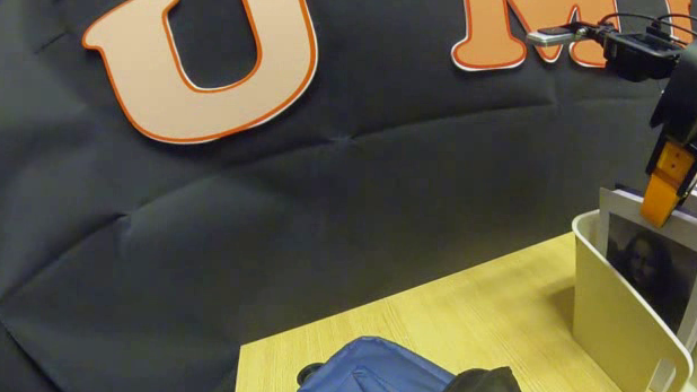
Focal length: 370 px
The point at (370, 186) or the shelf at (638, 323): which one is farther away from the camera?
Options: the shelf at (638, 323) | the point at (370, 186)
the point at (370, 186)
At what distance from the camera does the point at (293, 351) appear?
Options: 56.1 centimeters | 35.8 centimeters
56.1 centimeters
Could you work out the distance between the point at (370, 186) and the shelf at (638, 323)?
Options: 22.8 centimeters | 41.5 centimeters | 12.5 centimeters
41.5 centimeters
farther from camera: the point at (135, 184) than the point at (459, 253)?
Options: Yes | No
No
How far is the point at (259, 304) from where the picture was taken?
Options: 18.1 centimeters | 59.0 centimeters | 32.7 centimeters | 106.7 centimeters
59.0 centimeters
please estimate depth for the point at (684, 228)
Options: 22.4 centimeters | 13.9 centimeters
22.4 centimeters
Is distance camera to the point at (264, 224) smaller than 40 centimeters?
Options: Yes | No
No
